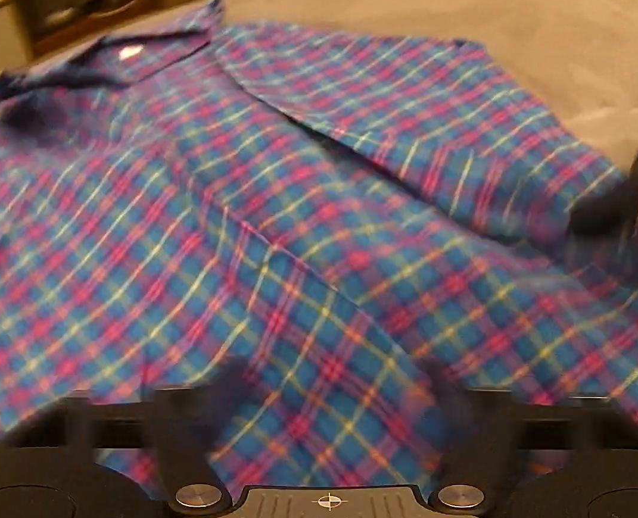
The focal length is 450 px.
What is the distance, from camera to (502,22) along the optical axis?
0.440m

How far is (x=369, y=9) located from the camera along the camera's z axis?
1.482 feet

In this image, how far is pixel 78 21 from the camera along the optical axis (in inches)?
49.05

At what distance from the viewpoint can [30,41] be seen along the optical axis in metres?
1.128

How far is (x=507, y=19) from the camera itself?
447 mm

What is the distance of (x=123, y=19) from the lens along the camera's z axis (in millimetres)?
1274

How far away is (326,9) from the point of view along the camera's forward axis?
0.451 metres

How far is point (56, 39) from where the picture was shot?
1206 millimetres

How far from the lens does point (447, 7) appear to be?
0.462 m
